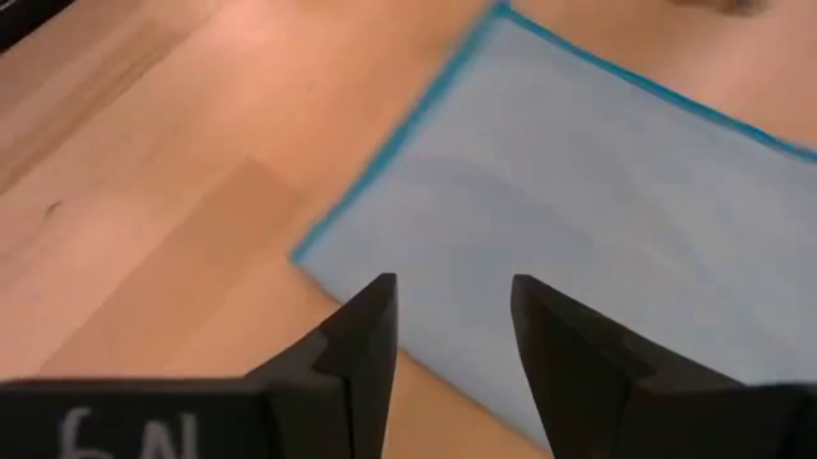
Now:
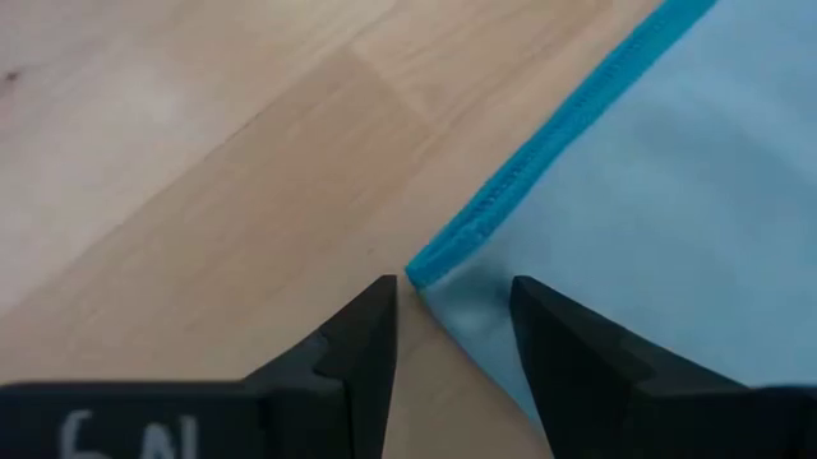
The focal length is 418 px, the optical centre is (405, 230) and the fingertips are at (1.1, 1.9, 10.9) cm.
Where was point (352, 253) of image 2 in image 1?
[255, 265]
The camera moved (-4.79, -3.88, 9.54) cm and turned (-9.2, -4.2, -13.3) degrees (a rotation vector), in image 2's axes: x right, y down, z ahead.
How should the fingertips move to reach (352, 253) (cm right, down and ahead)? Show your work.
Same point in image 1: (255, 265)
Lens distortion: small
Corrected for the turn = (255, 265) rotated by (9.2, 4.2, 13.3) degrees = (292, 167)
Disparity in y = 167 - 253 = -86 px
Pixels from centre = 167 - 230 = -63 px
Depth = (focal length * move down - pixels from centre * move ahead) / disparity = (418 * (-3.88) - (-63) * 9.54) / (-86) = (-1621.84 - (-601.02)) / (-86) = -1020.82 / (-86) = 11.9 cm
Right of the camera = (x - centre x) * depth / focal length = (352 - 405) * 11.9 / 418 = -1.5 cm
Down from the camera = (y - centre y) * depth / focal length = (253 - 230) * 11.9 / 418 = 0.7 cm
From the fingertips = (right, down, depth) - fingertips = (-1.5, 0.7, 11.9) - (1.1, 1.9, 10.9) = (-2.6, -1.2, 1.0) cm
If I closed now, would that point be between the fingertips? maybe
